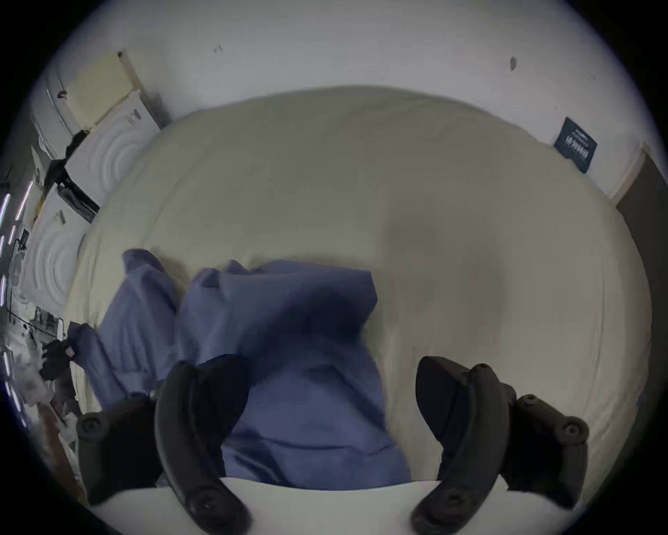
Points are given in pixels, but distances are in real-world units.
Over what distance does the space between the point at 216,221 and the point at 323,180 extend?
133 mm

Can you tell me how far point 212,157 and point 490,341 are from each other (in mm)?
460

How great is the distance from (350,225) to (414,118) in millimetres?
262

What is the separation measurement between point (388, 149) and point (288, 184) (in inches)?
5.24

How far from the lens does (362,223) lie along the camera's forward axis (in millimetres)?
171

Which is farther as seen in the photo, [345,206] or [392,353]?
[345,206]

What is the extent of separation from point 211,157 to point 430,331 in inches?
16.40

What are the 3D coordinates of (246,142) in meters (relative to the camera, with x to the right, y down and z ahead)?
(-0.154, -0.218, 0.280)

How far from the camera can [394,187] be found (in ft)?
0.609

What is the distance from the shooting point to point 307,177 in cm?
20.8

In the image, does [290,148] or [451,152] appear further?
[290,148]

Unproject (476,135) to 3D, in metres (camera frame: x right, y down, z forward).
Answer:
(0.241, -0.223, 0.226)

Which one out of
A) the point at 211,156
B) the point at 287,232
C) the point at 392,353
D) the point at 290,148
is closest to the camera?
the point at 392,353

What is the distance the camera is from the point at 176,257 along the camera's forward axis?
188 mm

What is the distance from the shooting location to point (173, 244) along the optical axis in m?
0.199

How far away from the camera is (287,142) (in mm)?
254

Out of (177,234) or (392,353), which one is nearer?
(392,353)

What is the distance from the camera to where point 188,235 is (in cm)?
20.0

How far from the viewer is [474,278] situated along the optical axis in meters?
0.136

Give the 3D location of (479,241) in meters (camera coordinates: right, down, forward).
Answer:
(0.133, -0.024, 0.149)

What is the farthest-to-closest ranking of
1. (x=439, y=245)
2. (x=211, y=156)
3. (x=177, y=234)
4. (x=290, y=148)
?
(x=211, y=156), (x=290, y=148), (x=177, y=234), (x=439, y=245)

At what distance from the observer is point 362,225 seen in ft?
0.558

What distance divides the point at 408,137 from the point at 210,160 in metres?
0.331
